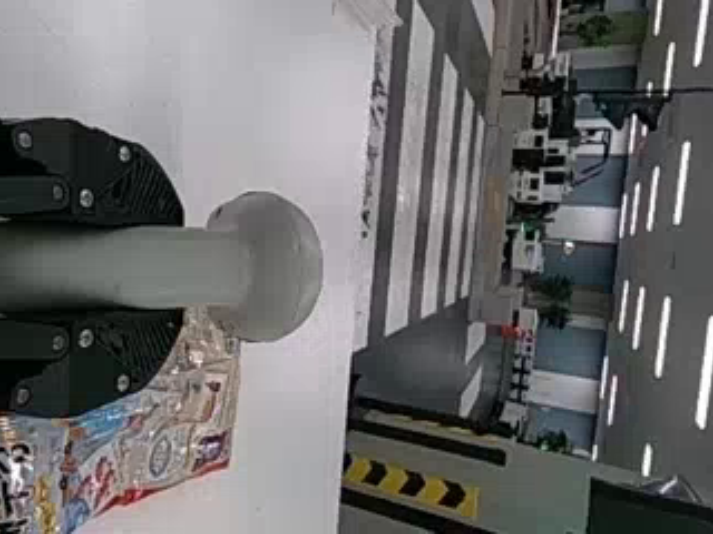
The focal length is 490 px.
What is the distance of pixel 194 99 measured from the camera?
35.6 cm

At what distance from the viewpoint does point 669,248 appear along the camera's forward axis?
7936mm

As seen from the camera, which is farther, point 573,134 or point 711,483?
point 573,134

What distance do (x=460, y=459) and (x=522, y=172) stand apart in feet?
23.541

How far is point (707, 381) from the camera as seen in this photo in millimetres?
5372

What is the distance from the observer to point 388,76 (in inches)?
112.99

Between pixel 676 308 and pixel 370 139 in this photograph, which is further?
pixel 676 308

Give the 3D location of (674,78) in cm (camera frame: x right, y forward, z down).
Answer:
(558.9, 871.5, -333.0)

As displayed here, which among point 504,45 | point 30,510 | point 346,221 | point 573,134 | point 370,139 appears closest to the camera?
point 30,510

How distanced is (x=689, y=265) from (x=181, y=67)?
7.839m

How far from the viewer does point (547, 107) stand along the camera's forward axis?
8.510 m

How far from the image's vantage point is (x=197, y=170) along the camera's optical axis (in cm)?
36.5

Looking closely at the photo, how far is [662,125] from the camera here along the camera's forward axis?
9.271 metres

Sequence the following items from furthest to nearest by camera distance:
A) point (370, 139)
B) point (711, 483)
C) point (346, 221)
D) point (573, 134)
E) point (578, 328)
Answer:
point (578, 328), point (573, 134), point (711, 483), point (370, 139), point (346, 221)

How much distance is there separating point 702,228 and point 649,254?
3.420 meters

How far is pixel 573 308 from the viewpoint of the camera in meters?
13.410

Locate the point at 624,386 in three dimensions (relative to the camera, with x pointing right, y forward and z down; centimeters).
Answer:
(551.5, 1017.9, 245.9)

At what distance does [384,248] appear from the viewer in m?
3.106

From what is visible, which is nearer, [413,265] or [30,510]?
[30,510]

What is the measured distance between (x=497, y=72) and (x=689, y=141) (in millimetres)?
3442

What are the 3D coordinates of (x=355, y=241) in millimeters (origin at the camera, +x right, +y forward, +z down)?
(-3, 666, -35)

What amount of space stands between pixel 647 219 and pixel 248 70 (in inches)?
444.87

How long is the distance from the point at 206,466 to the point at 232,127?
26.6 centimetres
